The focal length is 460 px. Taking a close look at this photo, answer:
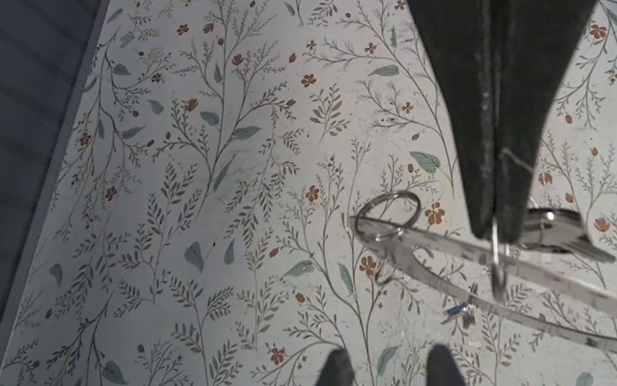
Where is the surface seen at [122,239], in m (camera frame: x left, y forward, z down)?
(0.194, 0.556, 0.040)

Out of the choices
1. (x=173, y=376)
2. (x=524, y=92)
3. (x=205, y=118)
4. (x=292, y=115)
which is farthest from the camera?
(x=205, y=118)

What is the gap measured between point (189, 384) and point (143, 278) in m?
0.114

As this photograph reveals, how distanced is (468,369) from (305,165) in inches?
9.20

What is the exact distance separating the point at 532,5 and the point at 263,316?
0.422 m

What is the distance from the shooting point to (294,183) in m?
0.493

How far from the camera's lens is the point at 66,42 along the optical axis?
686 mm

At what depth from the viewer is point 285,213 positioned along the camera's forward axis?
48.6 cm

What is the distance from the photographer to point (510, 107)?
8.4cm

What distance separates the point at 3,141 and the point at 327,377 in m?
0.637

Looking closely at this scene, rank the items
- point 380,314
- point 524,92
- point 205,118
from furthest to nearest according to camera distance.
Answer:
point 205,118 → point 380,314 → point 524,92

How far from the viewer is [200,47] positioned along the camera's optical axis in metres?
0.605

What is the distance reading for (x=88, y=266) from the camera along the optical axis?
0.561 m

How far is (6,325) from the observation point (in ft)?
1.939

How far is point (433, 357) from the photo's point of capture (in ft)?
0.299

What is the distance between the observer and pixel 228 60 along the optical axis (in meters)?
0.581

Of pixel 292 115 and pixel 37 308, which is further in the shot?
pixel 37 308

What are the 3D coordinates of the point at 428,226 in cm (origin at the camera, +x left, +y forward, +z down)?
(-11.2, 42.3, 2.7)

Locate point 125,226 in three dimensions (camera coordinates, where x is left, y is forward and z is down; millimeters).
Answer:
(193, 560, 28)

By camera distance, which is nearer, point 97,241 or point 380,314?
point 380,314

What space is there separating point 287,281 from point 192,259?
0.357ft

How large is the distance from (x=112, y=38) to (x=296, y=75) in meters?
0.300

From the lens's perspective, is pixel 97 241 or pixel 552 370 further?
pixel 97 241
